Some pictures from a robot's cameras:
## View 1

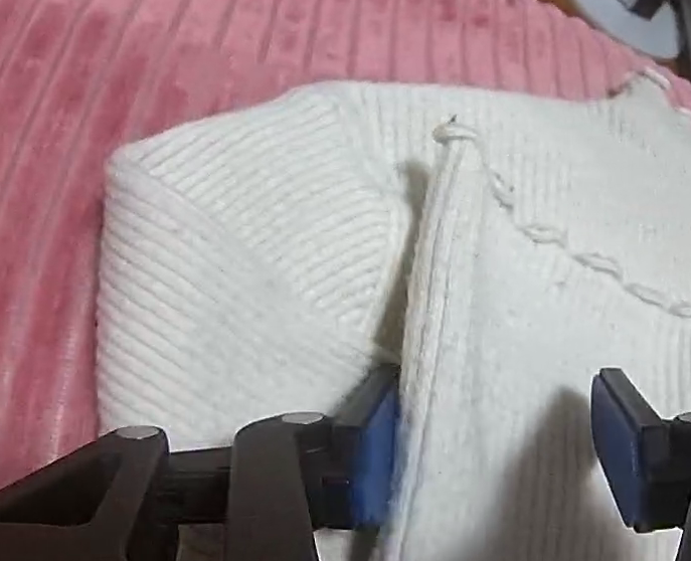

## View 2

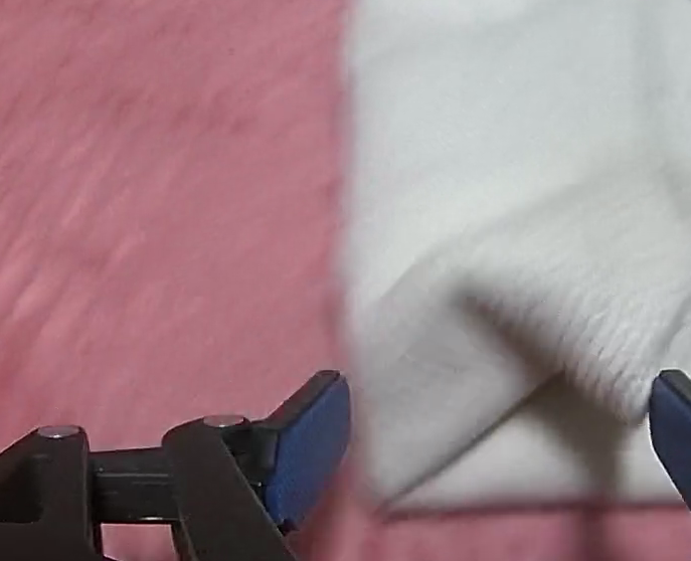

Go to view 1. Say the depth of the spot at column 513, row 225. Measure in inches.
6.7
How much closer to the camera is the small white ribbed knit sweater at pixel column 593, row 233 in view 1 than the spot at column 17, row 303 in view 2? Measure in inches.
2.0
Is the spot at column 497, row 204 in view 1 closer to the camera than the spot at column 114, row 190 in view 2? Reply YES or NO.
YES
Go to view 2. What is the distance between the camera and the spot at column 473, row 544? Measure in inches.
7.0
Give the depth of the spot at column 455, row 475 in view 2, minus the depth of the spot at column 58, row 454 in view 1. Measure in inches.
1.6
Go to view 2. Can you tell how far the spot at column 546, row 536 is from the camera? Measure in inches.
7.0
